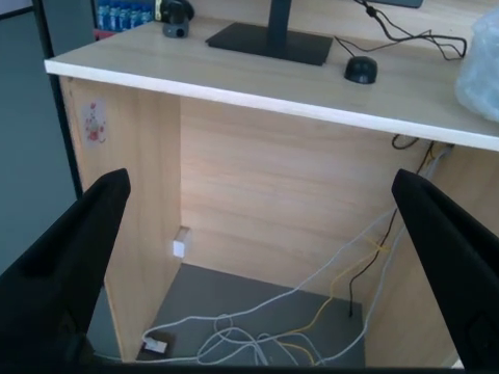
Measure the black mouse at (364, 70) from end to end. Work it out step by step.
Actual size ~ 4.9 cm
Opposite edges: (345, 70), (376, 70)
Size in the image = 376 - 345 = 31 px
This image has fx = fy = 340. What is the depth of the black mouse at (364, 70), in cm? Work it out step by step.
Distance from the camera = focal length * actual size / size in the image = 340 * 4.9 / 31 = 53.7 cm
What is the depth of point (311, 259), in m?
1.20
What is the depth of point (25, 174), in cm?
170.1
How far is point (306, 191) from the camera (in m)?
1.05
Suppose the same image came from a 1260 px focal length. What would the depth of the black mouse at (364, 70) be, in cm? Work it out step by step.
Distance from the camera = focal length * actual size / size in the image = 1260 * 4.9 / 31 = 199.2 cm
